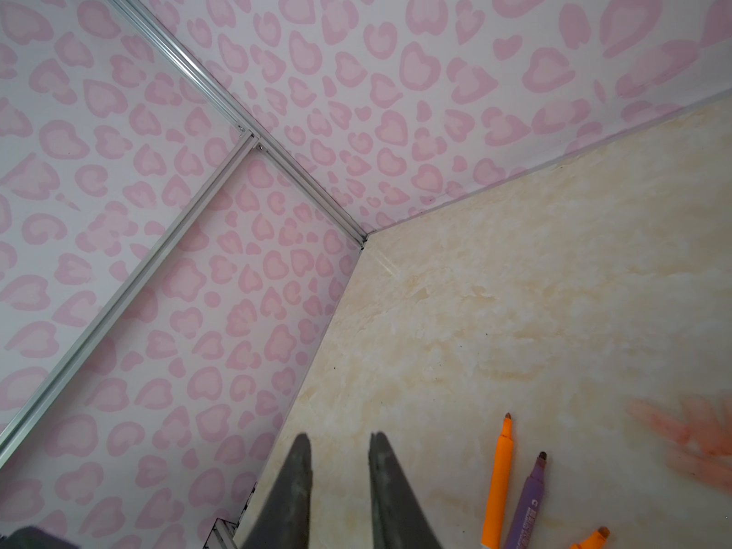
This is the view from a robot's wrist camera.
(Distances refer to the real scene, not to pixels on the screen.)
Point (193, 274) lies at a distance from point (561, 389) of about 26.2 inches.
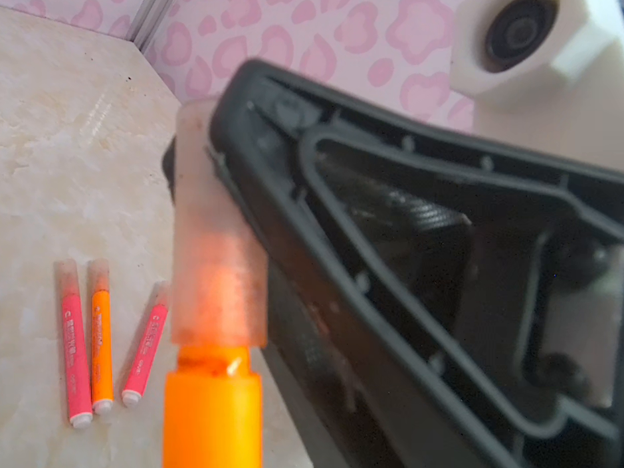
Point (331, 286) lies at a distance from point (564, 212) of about 2.0 inches.
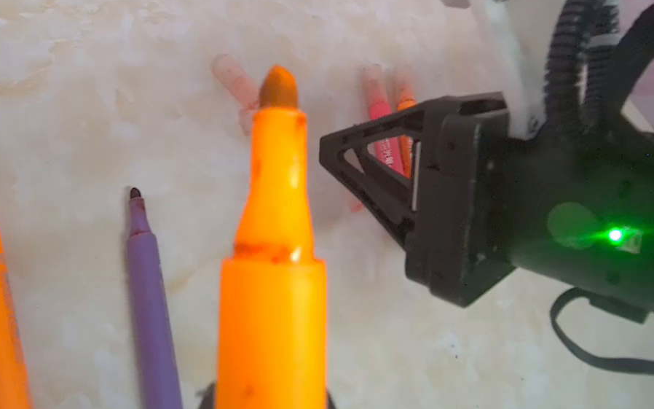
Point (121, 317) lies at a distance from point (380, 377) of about 5.7 inches.
